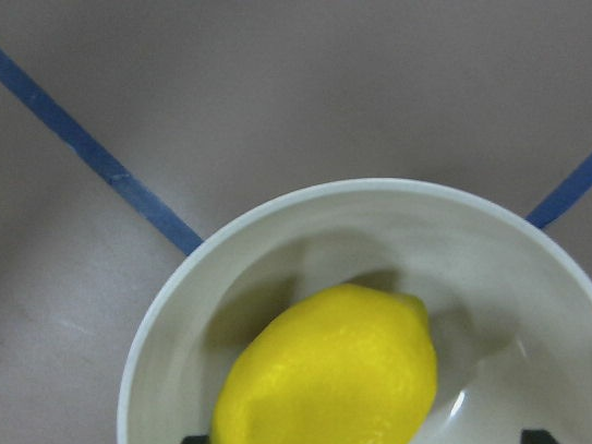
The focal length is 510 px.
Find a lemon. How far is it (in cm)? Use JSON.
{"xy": [325, 397], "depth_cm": 16.4}
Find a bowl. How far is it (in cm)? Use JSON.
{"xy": [497, 278], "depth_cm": 18.1}
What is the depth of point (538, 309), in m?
0.173
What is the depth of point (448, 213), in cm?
15.7
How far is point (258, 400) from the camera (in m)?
0.164
